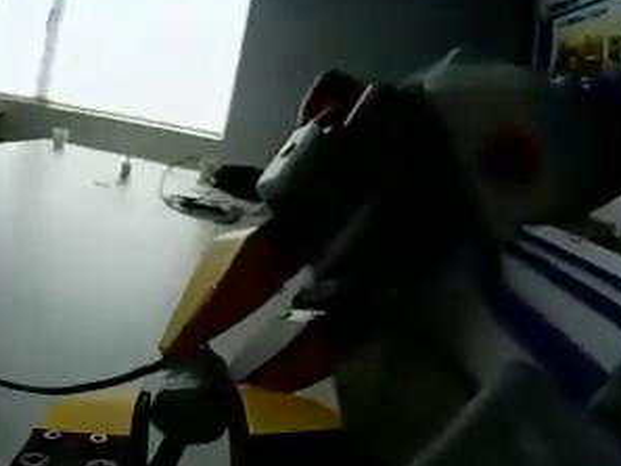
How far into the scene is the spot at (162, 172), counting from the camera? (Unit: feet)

Approximately 5.4 ft

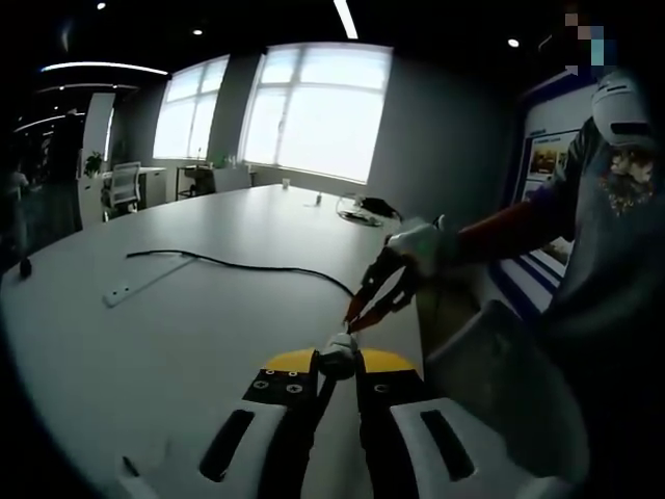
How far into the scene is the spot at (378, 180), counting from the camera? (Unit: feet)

Approximately 7.4 ft

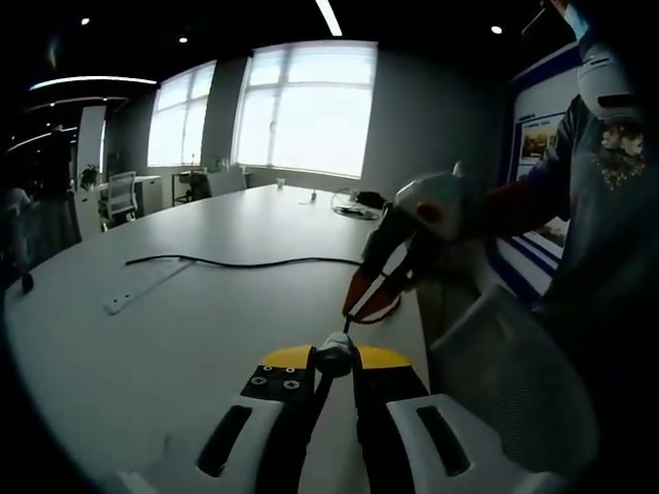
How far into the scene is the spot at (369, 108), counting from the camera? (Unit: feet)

Approximately 6.8 ft

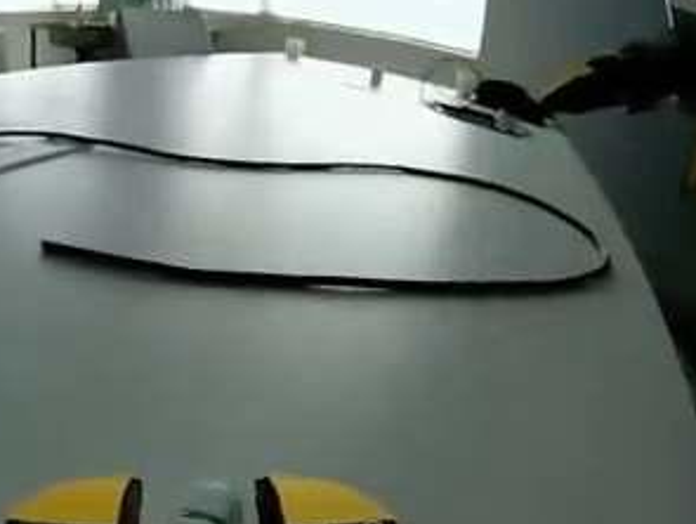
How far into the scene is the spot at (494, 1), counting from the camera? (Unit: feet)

Approximately 6.6 ft

